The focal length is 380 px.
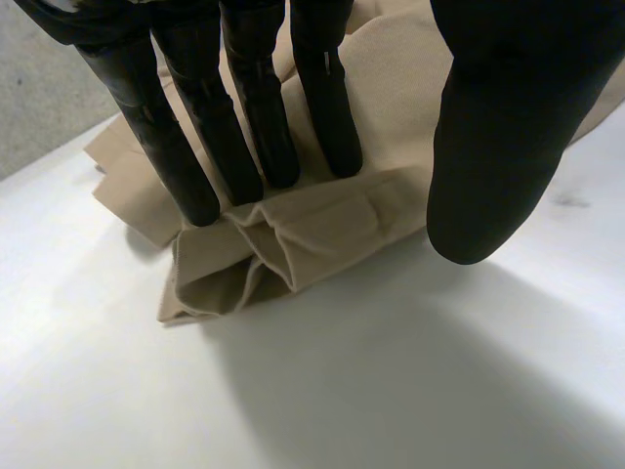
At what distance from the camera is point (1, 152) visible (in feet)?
1.901

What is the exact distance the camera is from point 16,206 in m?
0.385

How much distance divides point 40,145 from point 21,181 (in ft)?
0.388

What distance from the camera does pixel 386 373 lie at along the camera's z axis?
0.167 metres

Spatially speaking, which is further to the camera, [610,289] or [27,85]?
[27,85]

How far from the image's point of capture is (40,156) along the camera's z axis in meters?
0.604

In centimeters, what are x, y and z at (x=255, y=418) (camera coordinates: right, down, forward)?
(-2.5, 7.9, 16.7)

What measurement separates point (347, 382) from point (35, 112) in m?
0.657

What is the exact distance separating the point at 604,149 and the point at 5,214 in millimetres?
505

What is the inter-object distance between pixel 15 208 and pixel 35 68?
30.6 centimetres

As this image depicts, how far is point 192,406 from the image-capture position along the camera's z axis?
0.178m

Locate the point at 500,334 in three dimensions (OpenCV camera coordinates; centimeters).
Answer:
(8.4, 4.3, 17.1)

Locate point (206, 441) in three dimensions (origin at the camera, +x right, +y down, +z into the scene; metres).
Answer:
(-0.046, 0.088, 0.165)

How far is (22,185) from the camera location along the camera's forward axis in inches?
19.43

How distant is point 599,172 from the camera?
0.730 ft

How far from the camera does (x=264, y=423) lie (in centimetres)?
16.5

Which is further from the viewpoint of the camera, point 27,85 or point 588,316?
point 27,85

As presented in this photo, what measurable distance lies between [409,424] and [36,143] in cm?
68.7

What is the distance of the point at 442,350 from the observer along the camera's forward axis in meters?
0.171

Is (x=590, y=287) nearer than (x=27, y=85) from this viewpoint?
Yes

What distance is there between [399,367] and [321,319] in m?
0.045
